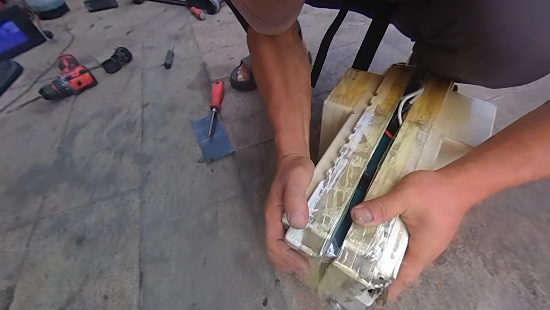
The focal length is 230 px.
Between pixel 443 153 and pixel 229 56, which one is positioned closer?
pixel 443 153

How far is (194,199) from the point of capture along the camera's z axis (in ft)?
1.493

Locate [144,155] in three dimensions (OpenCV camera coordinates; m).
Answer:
(-0.303, 0.000, 0.540)

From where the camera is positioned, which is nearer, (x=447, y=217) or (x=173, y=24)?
(x=447, y=217)

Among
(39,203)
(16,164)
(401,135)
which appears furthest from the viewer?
(16,164)

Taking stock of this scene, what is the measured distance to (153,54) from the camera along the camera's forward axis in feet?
2.755

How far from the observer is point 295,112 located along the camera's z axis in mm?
318

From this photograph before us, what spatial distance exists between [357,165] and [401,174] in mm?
47

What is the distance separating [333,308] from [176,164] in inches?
15.97

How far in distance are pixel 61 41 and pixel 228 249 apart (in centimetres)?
119.4

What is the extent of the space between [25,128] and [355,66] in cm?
83.4

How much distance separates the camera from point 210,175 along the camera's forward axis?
0.490m

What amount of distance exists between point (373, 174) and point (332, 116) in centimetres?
14.4

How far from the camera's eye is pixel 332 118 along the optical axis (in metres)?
0.383

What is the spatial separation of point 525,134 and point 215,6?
1.134m

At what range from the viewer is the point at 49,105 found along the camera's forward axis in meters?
0.655

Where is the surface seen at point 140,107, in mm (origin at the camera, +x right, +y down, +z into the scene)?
(-376, -132, 648)

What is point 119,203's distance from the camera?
17.98 inches

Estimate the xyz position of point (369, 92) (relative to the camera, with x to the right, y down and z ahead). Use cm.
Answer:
(15.0, -10.0, 36.9)

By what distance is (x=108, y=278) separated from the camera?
374 millimetres

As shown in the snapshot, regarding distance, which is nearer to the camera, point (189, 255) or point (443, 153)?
point (443, 153)

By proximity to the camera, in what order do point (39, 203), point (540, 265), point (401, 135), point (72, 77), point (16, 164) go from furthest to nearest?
point (72, 77) → point (16, 164) → point (39, 203) → point (540, 265) → point (401, 135)

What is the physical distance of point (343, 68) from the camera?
2.277ft
